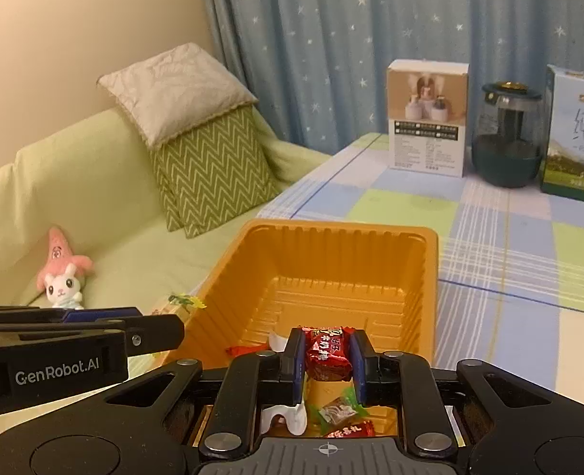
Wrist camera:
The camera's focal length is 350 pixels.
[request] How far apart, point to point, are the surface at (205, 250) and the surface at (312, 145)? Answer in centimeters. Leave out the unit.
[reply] 58.1
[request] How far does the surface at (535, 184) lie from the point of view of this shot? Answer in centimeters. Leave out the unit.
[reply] 50.8
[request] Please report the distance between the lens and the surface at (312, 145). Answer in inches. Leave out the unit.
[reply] 53.5
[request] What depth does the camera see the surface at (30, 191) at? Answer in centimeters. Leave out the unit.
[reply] 95.9
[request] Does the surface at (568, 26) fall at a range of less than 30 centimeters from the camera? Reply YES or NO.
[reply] NO
